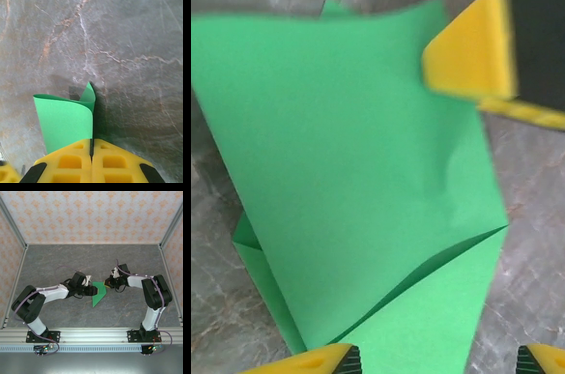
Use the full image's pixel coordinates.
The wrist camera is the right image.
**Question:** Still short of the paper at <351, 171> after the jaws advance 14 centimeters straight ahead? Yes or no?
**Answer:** No

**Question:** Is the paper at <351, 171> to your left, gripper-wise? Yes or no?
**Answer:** Yes

